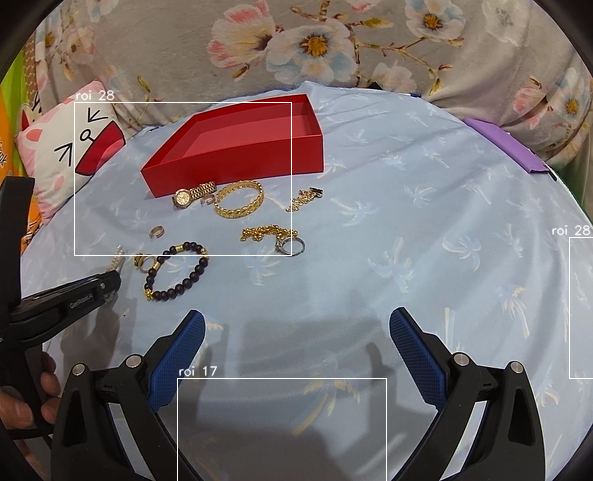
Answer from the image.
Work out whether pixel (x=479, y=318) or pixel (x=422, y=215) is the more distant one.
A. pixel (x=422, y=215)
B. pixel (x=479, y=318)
A.
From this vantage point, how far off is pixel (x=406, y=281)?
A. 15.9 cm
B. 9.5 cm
A.
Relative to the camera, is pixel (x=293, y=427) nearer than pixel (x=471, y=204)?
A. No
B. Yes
B.
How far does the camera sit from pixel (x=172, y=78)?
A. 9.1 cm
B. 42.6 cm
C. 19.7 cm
B.
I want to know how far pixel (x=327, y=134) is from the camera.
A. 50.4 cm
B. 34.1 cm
B.
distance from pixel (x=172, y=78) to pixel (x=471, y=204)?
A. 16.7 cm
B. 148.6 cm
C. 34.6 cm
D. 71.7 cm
D.
